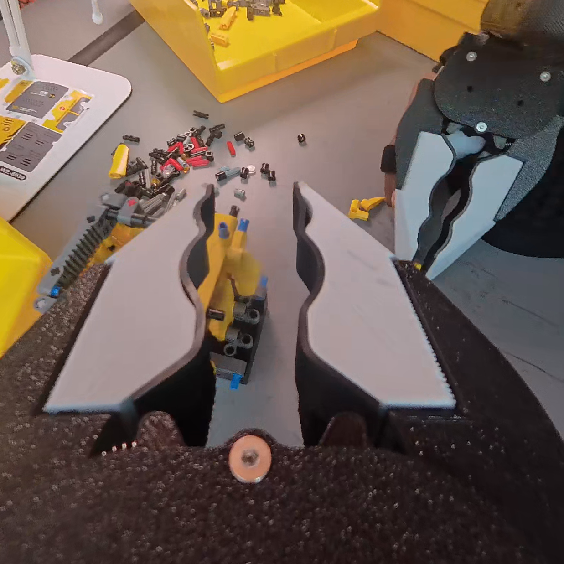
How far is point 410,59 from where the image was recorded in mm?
404

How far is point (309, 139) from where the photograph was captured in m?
0.348

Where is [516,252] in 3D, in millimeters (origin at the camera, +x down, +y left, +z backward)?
(-28, -182, -298)

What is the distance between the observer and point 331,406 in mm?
78

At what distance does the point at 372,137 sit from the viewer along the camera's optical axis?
35.0 centimetres

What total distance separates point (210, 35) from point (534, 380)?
46.2cm

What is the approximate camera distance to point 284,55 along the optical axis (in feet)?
1.111

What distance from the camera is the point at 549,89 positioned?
0.217m

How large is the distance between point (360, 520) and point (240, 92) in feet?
1.294

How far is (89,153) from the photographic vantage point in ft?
1.091

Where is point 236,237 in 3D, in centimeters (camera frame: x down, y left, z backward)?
(-2.6, 2.5, -18.8)

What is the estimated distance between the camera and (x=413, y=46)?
405 mm

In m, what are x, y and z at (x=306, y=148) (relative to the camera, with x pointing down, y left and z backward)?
(-0.134, -0.022, -0.342)

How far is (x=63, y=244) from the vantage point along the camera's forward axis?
29.1 cm

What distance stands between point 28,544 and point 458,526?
5.2 centimetres
